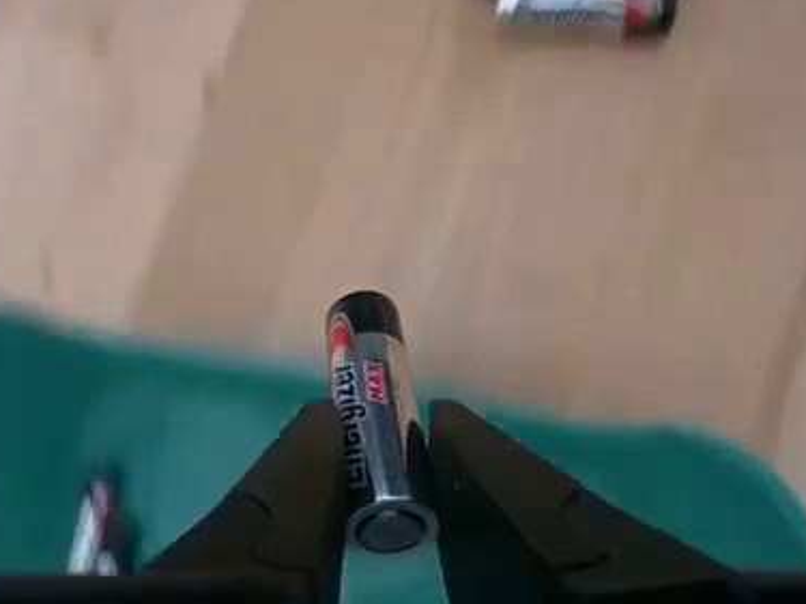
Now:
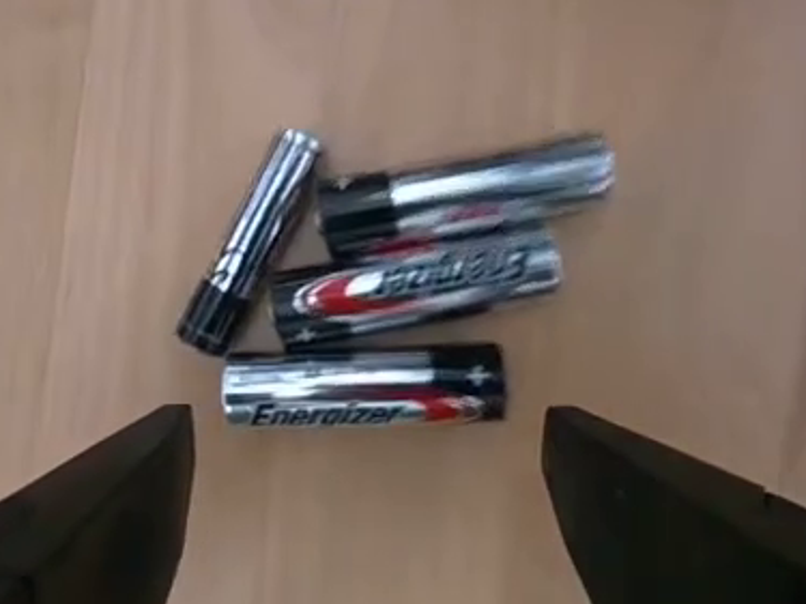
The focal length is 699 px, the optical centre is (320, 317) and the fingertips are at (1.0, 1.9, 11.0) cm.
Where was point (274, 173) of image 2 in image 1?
out of view
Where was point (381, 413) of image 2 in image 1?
[593, 14]
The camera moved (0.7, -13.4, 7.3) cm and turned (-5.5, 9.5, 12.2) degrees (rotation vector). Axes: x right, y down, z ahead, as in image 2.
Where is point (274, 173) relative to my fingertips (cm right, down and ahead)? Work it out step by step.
Match in image 1: out of view, so can't triangulate
Estimated depth ≈ 12.5 cm
Right of the camera = (x - centre x) × depth / focal length = (274 - 320) × 12.5 / 699 = -0.8 cm
Down from the camera = (y - centre y) × depth / focal length = (173 - 317) × 12.5 / 699 = -2.6 cm
Offset = (right, down, depth) - fingertips = (-0.8, -2.6, 12.5) - (1.0, 1.9, 11.0) = (-1.8, -4.5, 1.5) cm
Is that point where the fingertips would close? no
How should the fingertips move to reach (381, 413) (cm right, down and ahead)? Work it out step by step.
Match in image 1: (593, 14)
Lens distortion: small
With the camera's turn undone = (593, 14) rotated by (5.5, -9.5, -12.2) degrees = (401, -94)
Disparity in y = -94 - 413 = -507 px
Pixels from centre = -94 - 317 = -411 px
Depth = (focal length × move down - pixels from centre × move ahead) / disparity = (699 × (-13.4) - (-411) × 7.3) / (-507) = (-9366.6 - (-3000.3)) / (-507) = -6366.3 / (-507) = 12.6 cm
Right of the camera = (x - centre x) × depth / focal length = (381 - 320) × 12.6 / 699 = 1.1 cm
Down from the camera = (y - centre y) × depth / focal length = (413 - 317) × 12.6 / 699 = 1.7 cm
Offset = (right, down, depth) - fingertips = (1.1, 1.7, 12.6) - (1.0, 1.9, 11.0) = (0.1, -0.2, 1.6) cm
Is that point where the fingertips would close? no
